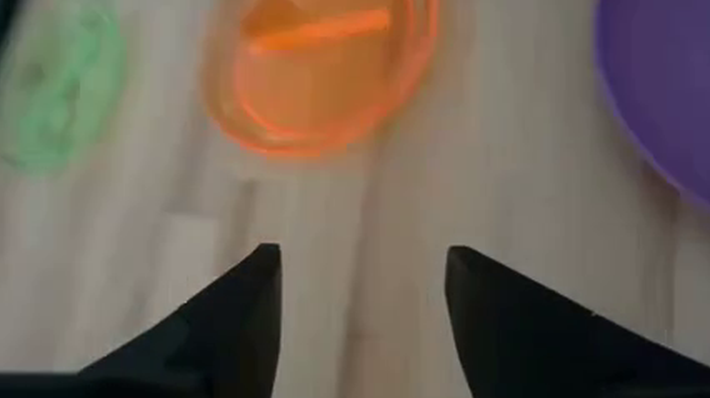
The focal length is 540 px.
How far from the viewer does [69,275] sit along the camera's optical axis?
1.156ft

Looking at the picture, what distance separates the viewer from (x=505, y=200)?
9.89 inches

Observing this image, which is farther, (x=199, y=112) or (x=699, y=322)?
(x=199, y=112)

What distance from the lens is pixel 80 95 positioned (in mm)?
390

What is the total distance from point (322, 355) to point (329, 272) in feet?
0.14

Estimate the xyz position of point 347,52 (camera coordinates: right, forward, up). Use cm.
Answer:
(-0.5, 30.4, 8.3)

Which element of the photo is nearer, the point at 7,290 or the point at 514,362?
the point at 514,362

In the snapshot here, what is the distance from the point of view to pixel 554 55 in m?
0.26

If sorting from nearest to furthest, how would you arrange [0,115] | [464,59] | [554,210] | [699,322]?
[699,322] → [554,210] → [464,59] → [0,115]

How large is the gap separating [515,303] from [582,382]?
0.058 ft

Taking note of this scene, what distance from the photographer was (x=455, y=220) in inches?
10.16

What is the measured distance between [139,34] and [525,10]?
0.27 meters

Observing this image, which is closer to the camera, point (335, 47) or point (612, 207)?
point (612, 207)

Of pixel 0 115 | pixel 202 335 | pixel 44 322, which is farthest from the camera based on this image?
pixel 0 115

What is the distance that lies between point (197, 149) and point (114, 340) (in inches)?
5.04

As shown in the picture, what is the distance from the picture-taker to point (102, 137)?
0.37 meters

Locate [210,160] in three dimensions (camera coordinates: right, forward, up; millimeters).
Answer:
(-88, 326, 24)

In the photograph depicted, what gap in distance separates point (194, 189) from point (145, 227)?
0.04m

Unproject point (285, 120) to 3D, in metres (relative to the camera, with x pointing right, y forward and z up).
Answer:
(-0.040, 0.310, 0.045)

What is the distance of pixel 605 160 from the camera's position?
23.8 cm

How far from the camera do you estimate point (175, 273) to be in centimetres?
31.7

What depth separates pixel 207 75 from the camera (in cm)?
34.3

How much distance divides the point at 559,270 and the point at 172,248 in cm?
21.5
